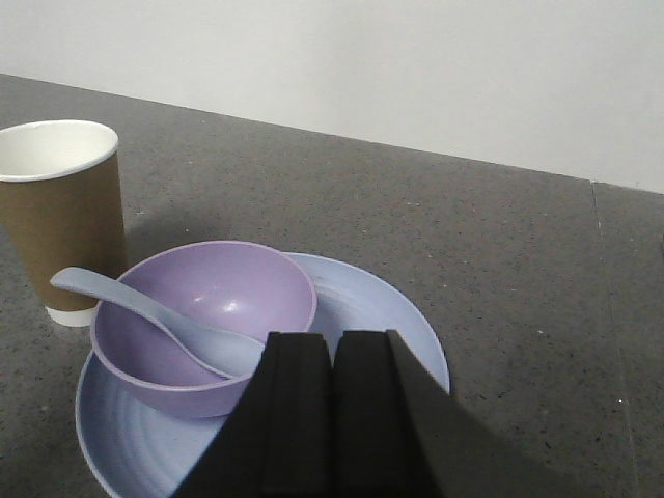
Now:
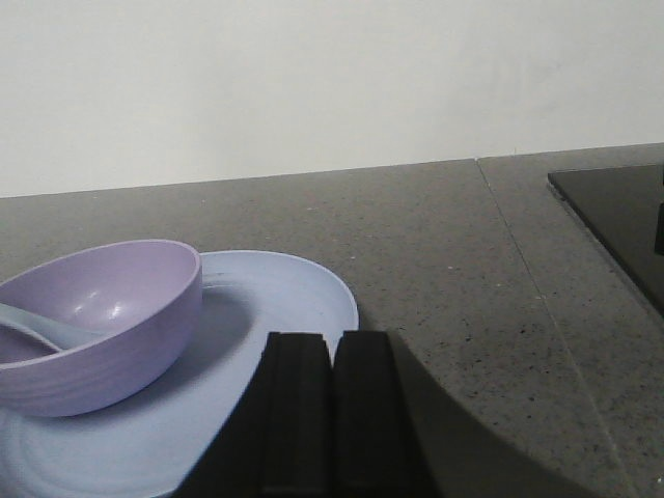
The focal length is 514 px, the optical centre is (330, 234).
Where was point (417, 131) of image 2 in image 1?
[539, 137]
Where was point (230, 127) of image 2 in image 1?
[348, 85]
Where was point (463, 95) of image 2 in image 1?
[601, 115]
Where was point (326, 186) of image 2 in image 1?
[429, 175]
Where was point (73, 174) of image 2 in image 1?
[186, 91]
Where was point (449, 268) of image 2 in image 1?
[539, 332]
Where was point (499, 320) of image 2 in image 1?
[577, 418]
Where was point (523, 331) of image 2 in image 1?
[598, 439]
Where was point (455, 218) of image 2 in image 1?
[556, 264]
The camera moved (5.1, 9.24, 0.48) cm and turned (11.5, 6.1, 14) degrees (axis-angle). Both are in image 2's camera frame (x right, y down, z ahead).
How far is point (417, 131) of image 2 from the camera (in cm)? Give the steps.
Match in image 1: (539, 137)
Lens distortion: small
Corrected for the turn = (539, 137) rotated by (-11.5, -6.1, -14) degrees = (458, 204)
Shift in y = 204 − 131 = 73 px
Pixels from centre = 204 − 234 = -30 px
Depth = (focal length × move down − pixels from centre × move ahead) / shift = (514 × 9.24 − (-30) × 0.48) / 73 = (4749.36 − (-14.4)) / 73 = 4763.76 / 73 = 65.3 cm
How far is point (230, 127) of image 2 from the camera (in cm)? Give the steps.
Match in image 1: (348, 85)
Lens distortion: small
Corrected for the turn = (348, 85) rotated by (-11.5, -6.1, -14) degrees = (271, 197)
Shift in y = 197 − 127 = 70 px
Pixels from centre = 197 − 234 = -37 px
Depth = (focal length × move down − pixels from centre × move ahead) / shift = (514 × 9.24 − (-37) × 0.48) / 70 = (4749.36 − (-17.76)) / 70 = 4767.12 / 70 = 68.1 cm
